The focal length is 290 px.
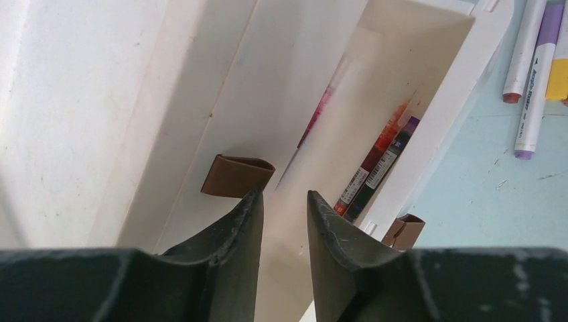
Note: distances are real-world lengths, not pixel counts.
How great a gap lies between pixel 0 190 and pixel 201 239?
0.715 ft

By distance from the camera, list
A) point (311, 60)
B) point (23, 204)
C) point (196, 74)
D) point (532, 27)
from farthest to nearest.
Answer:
point (532, 27), point (23, 204), point (311, 60), point (196, 74)

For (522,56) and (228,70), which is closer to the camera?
(228,70)

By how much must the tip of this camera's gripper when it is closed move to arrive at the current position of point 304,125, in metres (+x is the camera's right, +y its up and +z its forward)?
(0.013, 0.039, 0.021)

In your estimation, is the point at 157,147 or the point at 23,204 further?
the point at 23,204

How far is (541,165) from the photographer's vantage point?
233 millimetres

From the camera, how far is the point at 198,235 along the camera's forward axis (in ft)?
0.291

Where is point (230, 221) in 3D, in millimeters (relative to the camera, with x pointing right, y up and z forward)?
(-19, -20, 100)

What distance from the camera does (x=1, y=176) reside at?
20.6cm

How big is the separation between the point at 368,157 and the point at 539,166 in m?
0.148

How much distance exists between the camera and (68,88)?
0.502 feet

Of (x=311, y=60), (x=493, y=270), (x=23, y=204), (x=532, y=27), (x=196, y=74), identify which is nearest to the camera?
(x=493, y=270)

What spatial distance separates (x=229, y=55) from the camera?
0.105 meters

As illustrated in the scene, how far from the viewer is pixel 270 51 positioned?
0.394 ft

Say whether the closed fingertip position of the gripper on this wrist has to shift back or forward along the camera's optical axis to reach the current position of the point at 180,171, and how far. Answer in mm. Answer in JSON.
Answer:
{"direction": "back", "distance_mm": 32}

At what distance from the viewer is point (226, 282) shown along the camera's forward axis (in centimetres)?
6.3

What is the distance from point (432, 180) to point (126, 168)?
0.860 feet

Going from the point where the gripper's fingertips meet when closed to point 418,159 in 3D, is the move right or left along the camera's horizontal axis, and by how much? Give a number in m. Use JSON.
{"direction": "right", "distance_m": 0.069}

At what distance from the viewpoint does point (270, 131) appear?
14.8 centimetres

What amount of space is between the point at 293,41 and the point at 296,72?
16mm

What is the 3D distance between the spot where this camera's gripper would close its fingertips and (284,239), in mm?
125

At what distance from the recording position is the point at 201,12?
9.0cm

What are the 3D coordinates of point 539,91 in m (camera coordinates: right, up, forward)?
(0.203, 0.056, 0.227)

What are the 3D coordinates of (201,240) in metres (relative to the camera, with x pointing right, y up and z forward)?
(-0.024, -0.023, 0.083)

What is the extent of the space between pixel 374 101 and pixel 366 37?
0.051 meters

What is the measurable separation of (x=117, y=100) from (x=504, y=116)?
29.0 cm

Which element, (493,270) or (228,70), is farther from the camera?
(228,70)
